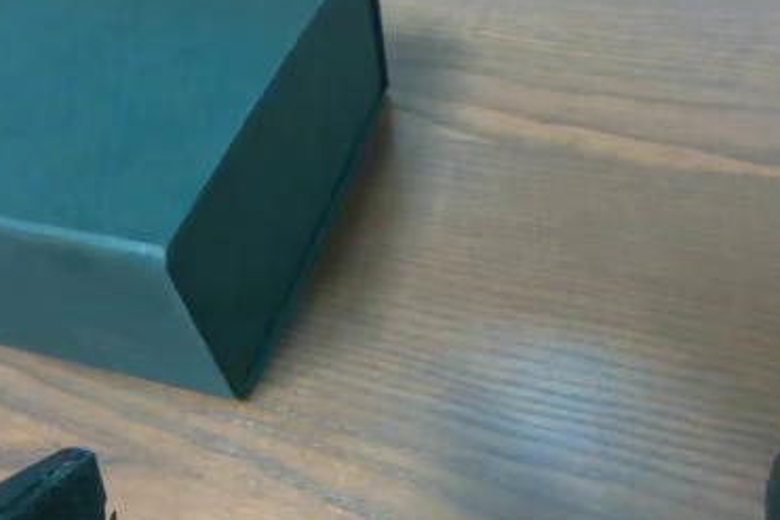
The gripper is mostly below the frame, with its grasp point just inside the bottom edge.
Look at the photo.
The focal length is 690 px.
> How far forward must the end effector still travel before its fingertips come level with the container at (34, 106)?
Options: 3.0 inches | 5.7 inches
5.7 inches
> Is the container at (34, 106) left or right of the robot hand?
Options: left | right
left
